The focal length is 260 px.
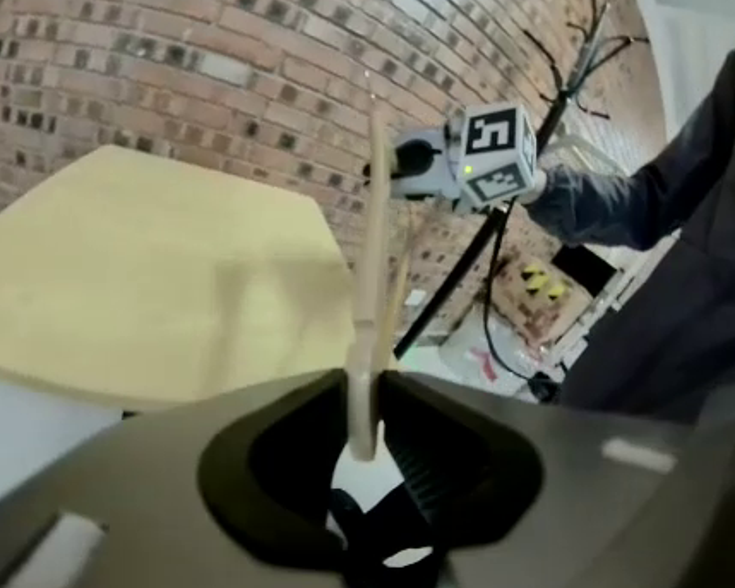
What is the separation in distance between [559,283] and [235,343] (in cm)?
131.1

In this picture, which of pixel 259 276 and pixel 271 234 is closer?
pixel 259 276

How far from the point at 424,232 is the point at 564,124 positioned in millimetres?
847

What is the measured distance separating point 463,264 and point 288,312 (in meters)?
0.630

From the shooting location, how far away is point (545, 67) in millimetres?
637

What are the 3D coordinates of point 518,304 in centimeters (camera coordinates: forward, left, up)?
(121.9, -76.1, -7.0)

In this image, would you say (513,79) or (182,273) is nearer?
(182,273)

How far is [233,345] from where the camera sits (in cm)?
26.9

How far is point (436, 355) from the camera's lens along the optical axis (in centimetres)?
163.6

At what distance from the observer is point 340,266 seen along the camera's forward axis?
502 mm

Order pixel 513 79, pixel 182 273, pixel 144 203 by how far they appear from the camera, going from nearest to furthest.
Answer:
pixel 182 273
pixel 144 203
pixel 513 79

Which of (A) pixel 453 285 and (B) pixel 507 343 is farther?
(B) pixel 507 343

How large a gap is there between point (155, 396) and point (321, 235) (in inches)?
17.87

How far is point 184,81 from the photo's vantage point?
396 millimetres

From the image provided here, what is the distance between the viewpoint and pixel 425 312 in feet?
3.030

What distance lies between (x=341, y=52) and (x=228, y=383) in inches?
28.88

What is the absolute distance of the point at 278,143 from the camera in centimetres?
58.8

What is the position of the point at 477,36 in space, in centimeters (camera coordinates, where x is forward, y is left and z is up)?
(51.7, -34.9, 76.3)

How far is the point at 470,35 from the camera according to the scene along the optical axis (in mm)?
510

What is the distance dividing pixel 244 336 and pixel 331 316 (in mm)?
135

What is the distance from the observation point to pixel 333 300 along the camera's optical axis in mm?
412

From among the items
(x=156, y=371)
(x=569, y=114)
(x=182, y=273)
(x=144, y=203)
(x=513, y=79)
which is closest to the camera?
(x=156, y=371)

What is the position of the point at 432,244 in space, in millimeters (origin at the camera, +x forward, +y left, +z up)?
(1063, -278, 207)
